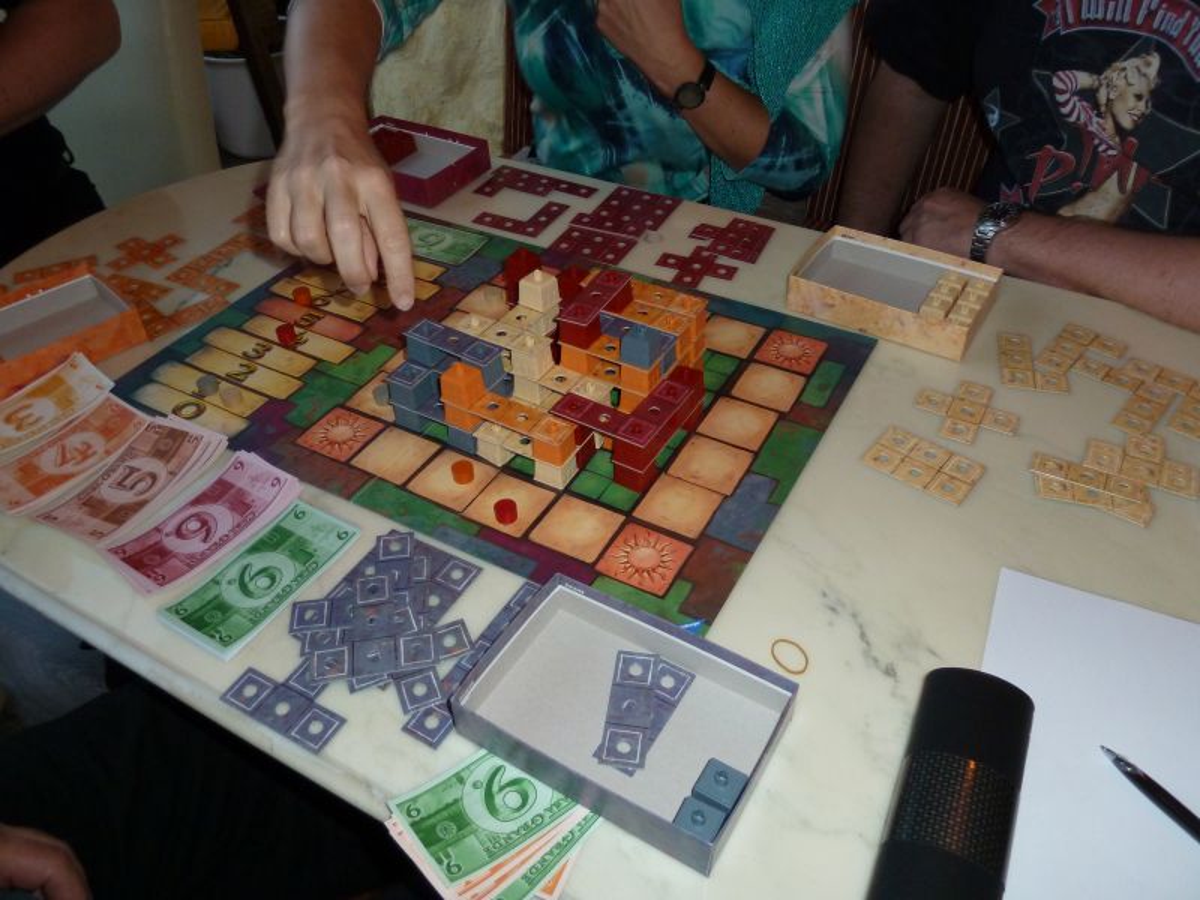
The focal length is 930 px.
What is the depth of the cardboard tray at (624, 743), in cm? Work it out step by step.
Endpoints: (492, 648), (754, 782)
Actual span ≈ 15.8 cm
Apparent span = √((754 − 492)² + (782 − 648)²) = 294 px
Depth = focal length × actual span / apparent span = 930 × 15.8 / 294 = 50.0 cm
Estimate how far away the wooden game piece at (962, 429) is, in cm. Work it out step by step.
Endpoints: (940, 425), (977, 435)
Actual span ≈ 2.8 cm
Apparent span = √((977 − 940)² + (435 − 425)²) = 38 px
Depth = focal length × actual span / apparent span = 930 × 2.8 / 38 = 68.5 cm
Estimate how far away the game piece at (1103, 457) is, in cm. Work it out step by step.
Endpoints: (1084, 450), (1123, 461)
Actual span ≈ 2.8 cm
Apparent span = √((1123 − 1084)² + (461 − 450)²) = 41 px
Depth = focal length × actual span / apparent span = 930 × 2.8 / 41 = 63.5 cm
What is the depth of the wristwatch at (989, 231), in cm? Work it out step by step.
Endpoints: (1011, 203), (970, 260)
Actual span ≈ 6.4 cm
Apparent span = √((1011 − 970)² + (260 − 203)²) = 70 px
Depth = focal length × actual span / apparent span = 930 × 6.4 / 70 = 85.0 cm
